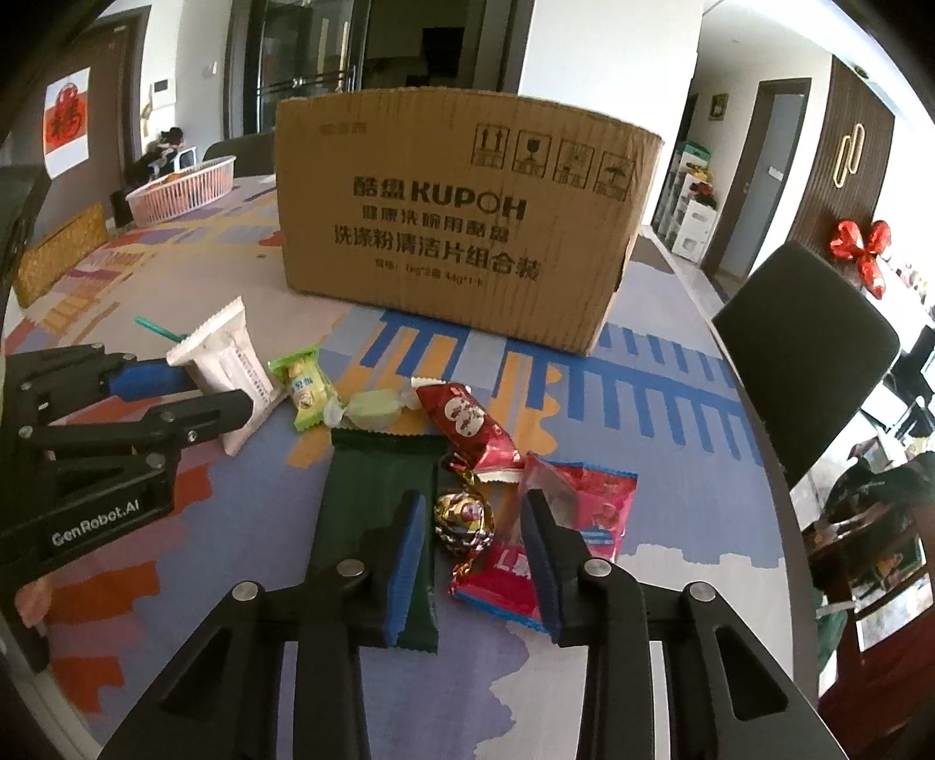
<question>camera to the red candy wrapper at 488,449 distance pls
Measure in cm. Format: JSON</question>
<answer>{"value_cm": 14.5}</answer>
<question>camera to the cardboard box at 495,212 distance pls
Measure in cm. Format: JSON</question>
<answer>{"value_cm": 17.4}</answer>
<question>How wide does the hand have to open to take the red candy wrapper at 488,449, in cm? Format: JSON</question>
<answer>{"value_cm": 2.0}</answer>
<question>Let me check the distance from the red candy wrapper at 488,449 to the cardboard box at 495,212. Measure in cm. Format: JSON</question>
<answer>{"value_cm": 12.5}</answer>
